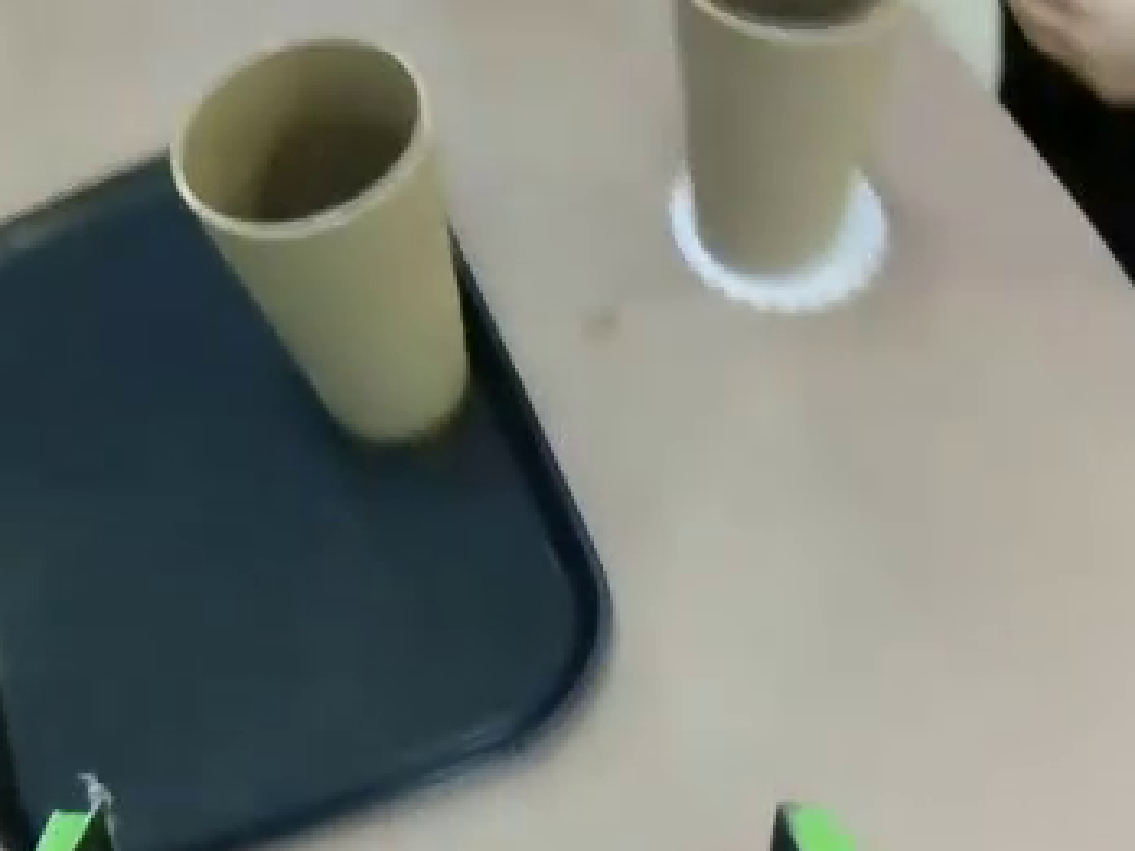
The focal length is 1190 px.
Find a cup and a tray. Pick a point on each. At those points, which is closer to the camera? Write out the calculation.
Cup: at (304, 167), depth: about 43.0 cm
Tray: at (233, 614), depth: about 47.6 cm
Compare the depths: 43.0 < 47.6
Closer: cup
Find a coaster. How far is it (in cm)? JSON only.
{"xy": [836, 275], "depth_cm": 49.4}
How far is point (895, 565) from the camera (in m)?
0.438
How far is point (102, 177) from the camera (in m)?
0.595
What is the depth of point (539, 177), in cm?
54.2
